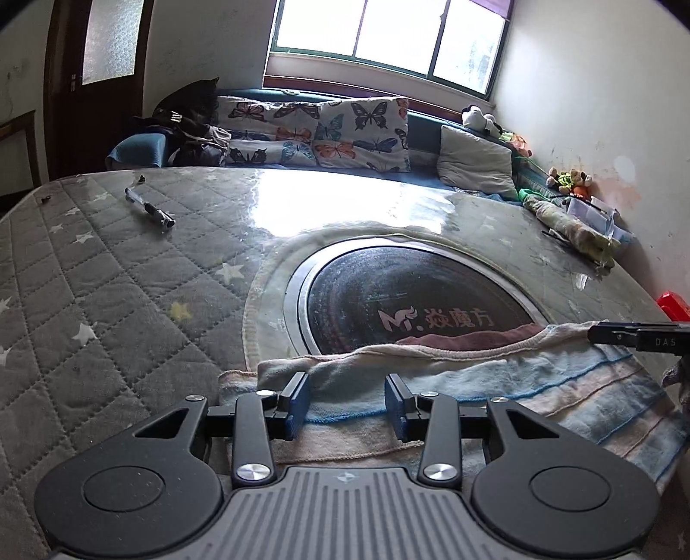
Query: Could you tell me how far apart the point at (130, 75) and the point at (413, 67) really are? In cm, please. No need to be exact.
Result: 227 cm
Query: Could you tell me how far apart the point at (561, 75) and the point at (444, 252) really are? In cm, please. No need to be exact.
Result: 260 cm
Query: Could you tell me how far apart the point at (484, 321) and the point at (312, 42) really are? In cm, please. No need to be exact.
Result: 276 cm
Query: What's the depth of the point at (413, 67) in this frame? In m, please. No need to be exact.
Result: 2.22 m
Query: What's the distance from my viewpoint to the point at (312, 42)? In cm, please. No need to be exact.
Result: 196 cm
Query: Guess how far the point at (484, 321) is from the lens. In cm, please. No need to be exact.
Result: 28 cm
